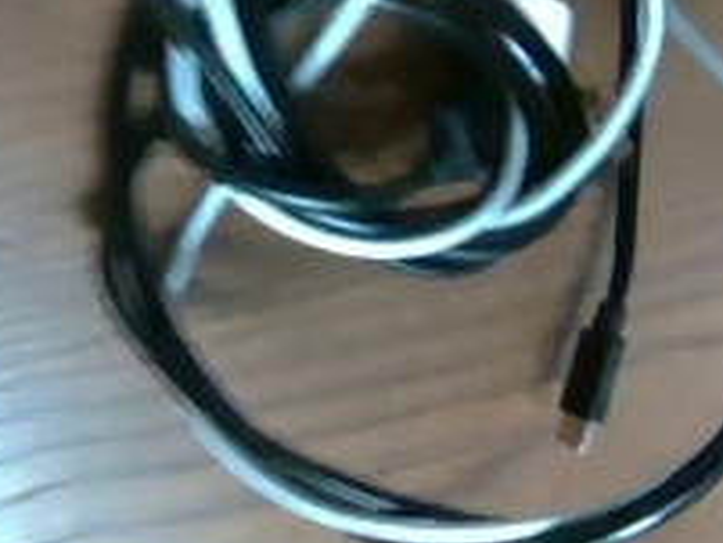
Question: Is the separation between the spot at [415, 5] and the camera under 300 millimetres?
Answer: Yes.

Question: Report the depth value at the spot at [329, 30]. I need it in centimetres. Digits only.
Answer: 20.2

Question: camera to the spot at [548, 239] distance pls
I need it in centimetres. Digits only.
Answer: 25.6

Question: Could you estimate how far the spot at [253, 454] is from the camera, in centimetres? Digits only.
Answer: 22.4

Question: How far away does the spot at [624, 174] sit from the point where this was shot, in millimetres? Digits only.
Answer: 260

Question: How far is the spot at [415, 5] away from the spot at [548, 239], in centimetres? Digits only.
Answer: 6.8

